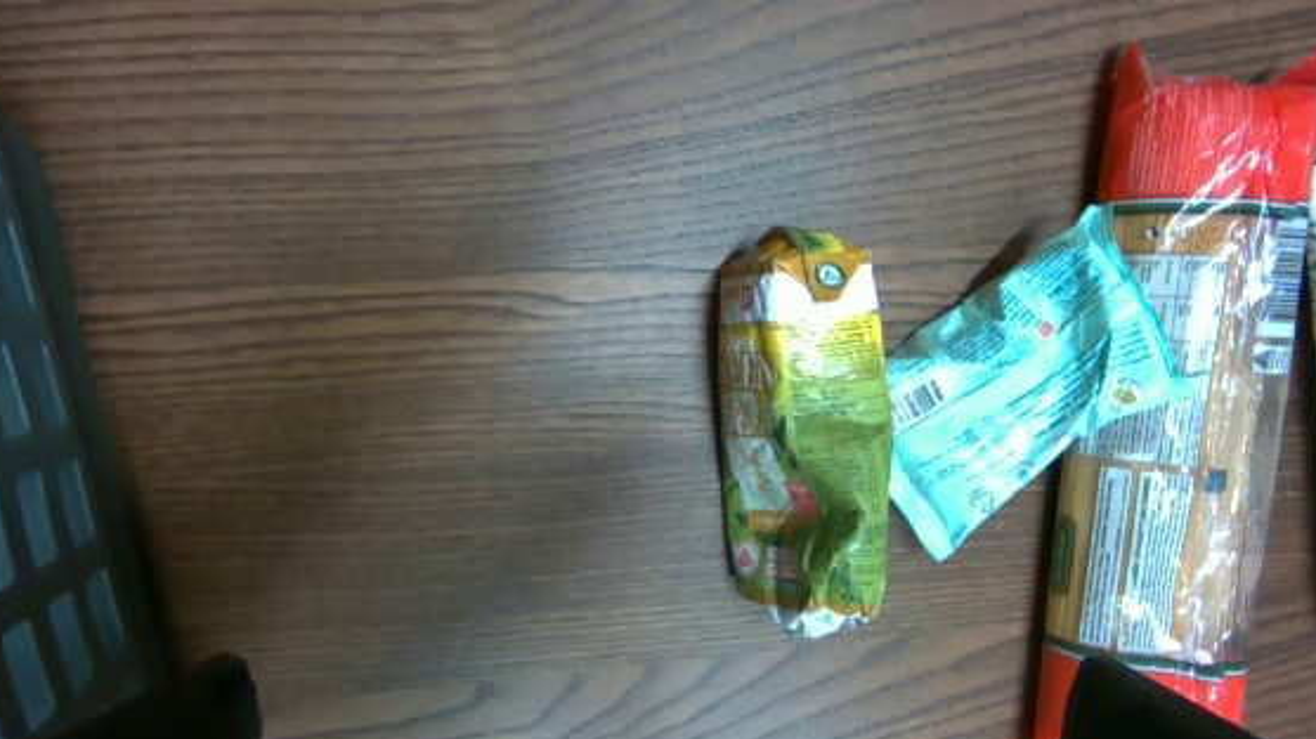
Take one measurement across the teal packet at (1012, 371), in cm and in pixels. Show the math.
Physical span ~ 6.9 cm
Edge pixels: (964, 301), (1065, 450)
Span in the image = sqrt((1065 - 964)**2 + (450 - 301)**2) = 180 px
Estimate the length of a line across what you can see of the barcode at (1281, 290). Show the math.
Physical span ~ 4.3 cm
Edge pixels: (1275, 336), (1292, 221)
Span in the image = sqrt((1292 - 1275)**2 + (336 - 221)**2) = 116 px
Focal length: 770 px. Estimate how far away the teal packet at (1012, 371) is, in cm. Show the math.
Depth = focal length * physical span / span in the image = 770 * 6.9 / 180 = 29.5 cm
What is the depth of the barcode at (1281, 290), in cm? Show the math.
Depth = focal length * physical span / span in the image = 770 * 4.3 / 116 = 28.5 cm
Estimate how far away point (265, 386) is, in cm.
28.5
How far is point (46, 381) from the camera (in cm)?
23.0
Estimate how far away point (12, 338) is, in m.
0.215
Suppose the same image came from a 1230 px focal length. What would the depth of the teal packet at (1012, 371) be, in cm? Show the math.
Depth = focal length * physical span / span in the image = 1230 * 6.9 / 180 = 47.1 cm
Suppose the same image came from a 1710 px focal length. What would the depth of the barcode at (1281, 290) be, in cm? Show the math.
Depth = focal length * physical span / span in the image = 1710 * 4.3 / 116 = 63.4 cm
